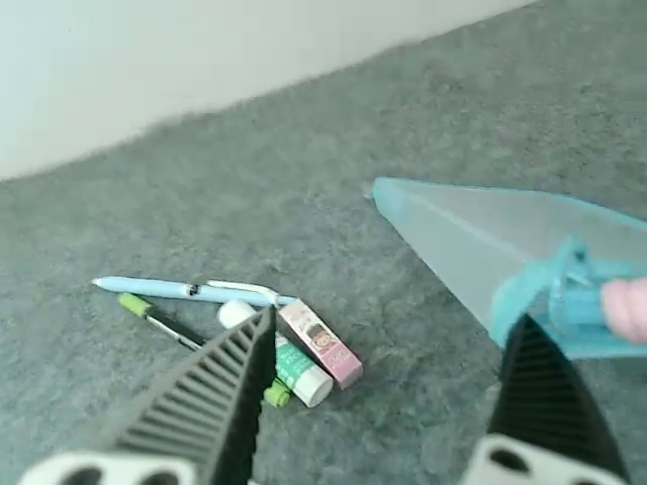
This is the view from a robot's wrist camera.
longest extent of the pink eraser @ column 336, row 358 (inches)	2.2
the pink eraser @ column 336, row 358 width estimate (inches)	0.6
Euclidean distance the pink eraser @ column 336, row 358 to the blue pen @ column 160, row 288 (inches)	5.0
